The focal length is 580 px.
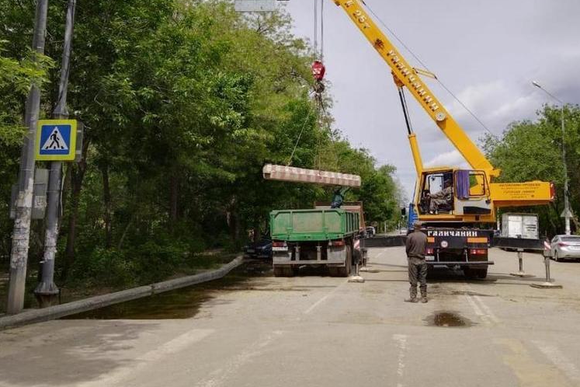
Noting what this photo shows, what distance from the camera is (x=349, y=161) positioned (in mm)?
56738

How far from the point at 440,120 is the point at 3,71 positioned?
13.8m

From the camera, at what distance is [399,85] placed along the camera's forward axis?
768 inches

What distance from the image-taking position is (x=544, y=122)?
42.6 metres

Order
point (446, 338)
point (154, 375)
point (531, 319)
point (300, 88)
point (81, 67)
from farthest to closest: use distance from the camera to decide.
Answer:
point (300, 88) > point (81, 67) > point (531, 319) > point (446, 338) > point (154, 375)

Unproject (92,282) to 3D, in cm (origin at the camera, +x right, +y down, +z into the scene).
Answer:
(-510, 229, 1566)

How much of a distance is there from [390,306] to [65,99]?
27.3 ft

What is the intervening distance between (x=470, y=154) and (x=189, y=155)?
908cm

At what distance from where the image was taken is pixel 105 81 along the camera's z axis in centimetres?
1402

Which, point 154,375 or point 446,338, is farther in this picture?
point 446,338

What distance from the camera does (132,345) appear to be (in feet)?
28.0

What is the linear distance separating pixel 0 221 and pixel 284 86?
1895cm

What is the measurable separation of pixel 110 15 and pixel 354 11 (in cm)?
859

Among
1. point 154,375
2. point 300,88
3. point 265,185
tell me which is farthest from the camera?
point 300,88

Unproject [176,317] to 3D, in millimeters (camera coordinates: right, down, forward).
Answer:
(-2122, 2335, 11326)

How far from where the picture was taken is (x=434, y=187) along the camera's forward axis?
59.8ft

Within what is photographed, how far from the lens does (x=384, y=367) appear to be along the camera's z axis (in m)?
6.96

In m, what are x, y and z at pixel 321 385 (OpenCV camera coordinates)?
(0.34, 2.03, 6.23)

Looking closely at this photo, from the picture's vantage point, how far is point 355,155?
6861 cm

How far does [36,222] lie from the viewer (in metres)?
17.8

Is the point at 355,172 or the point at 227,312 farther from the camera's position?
the point at 355,172

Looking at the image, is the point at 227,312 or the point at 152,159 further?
the point at 152,159

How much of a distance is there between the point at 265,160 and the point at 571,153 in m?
25.0
